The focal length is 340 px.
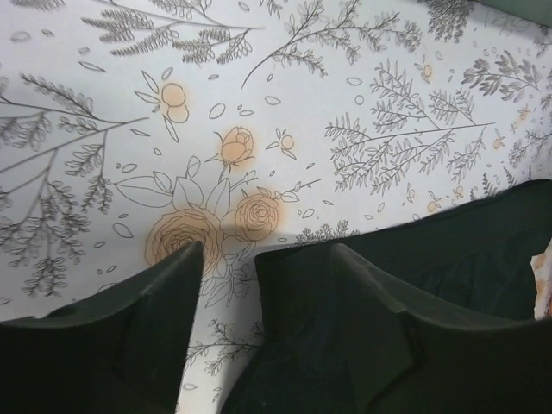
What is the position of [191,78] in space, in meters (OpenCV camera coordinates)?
(-0.035, -0.060, 0.154)

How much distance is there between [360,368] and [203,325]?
4.03 inches

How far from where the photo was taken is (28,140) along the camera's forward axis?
0.424ft

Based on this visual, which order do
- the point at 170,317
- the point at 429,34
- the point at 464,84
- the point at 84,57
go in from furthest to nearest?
1. the point at 464,84
2. the point at 429,34
3. the point at 84,57
4. the point at 170,317

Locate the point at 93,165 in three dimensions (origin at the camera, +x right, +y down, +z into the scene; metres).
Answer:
(-0.074, -0.019, 0.142)

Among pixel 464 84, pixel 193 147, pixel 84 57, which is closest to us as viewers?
pixel 84 57

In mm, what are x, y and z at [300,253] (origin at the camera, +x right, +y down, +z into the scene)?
(18, 25, 195)

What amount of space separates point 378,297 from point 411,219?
0.582 feet

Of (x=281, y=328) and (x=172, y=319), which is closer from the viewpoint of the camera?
(x=172, y=319)

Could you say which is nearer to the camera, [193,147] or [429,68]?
[193,147]

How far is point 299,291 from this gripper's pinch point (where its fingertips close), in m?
0.054

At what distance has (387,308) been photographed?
0.263ft

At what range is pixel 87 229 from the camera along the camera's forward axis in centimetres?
14.6

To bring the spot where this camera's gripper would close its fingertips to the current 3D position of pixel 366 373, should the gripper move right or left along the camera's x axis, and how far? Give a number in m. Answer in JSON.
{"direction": "right", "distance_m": 0.030}

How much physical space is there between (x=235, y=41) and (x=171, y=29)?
3.0 cm

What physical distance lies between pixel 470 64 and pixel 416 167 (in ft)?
0.287

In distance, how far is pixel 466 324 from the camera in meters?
0.063

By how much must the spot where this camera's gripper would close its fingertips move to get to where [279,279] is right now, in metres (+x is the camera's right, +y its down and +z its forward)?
(0.007, 0.020, 0.038)

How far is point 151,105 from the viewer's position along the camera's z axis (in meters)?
0.148

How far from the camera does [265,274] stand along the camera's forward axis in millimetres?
186

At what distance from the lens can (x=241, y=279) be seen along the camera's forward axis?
0.188m

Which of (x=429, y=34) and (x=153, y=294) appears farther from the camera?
(x=429, y=34)

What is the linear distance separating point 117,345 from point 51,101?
0.108 metres

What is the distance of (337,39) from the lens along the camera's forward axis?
0.186 meters

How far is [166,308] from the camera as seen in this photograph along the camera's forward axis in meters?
0.100

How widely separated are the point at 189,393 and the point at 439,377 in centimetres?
16.5

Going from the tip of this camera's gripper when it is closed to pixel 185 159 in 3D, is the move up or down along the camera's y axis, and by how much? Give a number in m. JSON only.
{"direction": "up", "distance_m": 0.042}
